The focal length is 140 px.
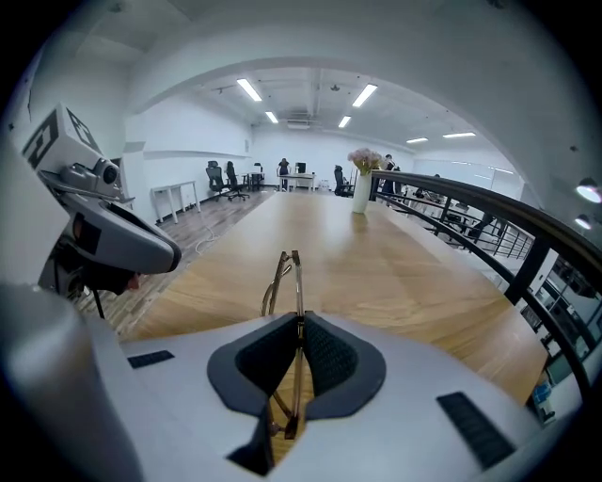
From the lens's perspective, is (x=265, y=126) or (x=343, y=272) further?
(x=265, y=126)

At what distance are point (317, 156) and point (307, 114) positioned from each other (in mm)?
1632

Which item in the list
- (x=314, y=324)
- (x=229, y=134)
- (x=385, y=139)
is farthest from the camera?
(x=385, y=139)

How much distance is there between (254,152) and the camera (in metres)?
5.132

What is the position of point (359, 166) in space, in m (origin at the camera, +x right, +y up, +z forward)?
(0.240, 0.318, 0.531)

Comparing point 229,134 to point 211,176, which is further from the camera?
point 229,134

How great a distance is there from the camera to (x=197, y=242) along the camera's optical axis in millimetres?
1692

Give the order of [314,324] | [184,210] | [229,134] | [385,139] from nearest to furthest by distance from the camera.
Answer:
1. [314,324]
2. [184,210]
3. [229,134]
4. [385,139]

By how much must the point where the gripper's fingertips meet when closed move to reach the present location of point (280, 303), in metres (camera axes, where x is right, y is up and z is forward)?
(-0.023, -0.032, 0.079)

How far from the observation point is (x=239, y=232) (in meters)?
0.376

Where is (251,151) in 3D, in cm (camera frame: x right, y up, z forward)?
(-213.0, 378.6, 512.9)

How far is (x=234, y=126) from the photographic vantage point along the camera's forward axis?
3818mm

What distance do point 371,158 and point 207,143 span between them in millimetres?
4476

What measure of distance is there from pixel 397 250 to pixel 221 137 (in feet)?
17.168

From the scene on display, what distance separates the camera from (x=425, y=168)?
3.916 meters

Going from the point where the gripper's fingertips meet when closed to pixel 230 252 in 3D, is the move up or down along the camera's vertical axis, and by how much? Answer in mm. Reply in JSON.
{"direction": "up", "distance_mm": 30}

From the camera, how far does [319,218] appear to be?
51.2cm

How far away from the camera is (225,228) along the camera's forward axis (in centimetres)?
215.9

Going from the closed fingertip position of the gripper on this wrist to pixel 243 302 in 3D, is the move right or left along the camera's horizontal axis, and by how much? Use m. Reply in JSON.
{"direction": "left", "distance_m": 0.076}

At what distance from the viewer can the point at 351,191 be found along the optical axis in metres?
3.664

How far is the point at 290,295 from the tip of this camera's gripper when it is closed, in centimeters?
9.8

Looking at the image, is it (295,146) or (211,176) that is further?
(295,146)

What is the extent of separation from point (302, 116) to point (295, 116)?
246mm

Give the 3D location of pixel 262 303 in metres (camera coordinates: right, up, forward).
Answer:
(-0.052, -0.081, 0.174)

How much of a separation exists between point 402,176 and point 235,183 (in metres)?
3.949

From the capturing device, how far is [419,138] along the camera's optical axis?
140.27 inches

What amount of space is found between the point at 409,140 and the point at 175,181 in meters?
7.614
